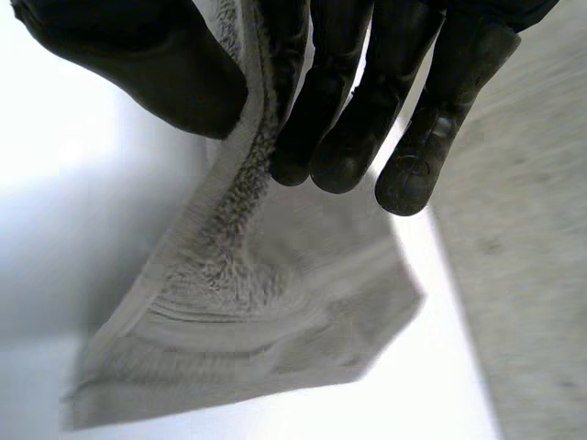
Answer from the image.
The offset in depth of pixel column 437, row 373 relative to pixel column 158, row 412 is 24.8 centimeters.
Pixel column 491, row 189 appears at a camera distance of 55.7 centimeters.
Pixel column 553, row 320 has a depth from the camera of 49.2 centimeters.
Looking at pixel column 524, row 415 and pixel column 99, row 374, the camera sits closer to pixel column 99, row 374.
